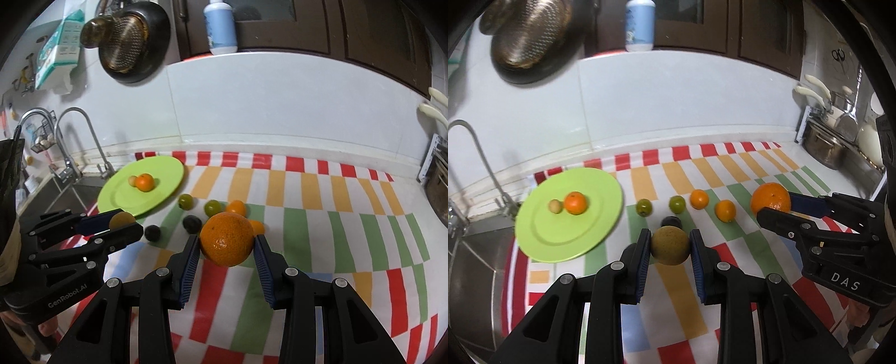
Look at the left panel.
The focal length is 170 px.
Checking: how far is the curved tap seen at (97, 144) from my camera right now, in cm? 35.9 centimetres
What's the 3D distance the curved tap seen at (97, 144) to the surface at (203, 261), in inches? 16.3 inches
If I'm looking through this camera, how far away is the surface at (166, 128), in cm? 40.5 centimetres
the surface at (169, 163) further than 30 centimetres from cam yes
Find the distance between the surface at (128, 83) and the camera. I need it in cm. 32.5 centimetres
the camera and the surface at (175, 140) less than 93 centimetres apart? yes
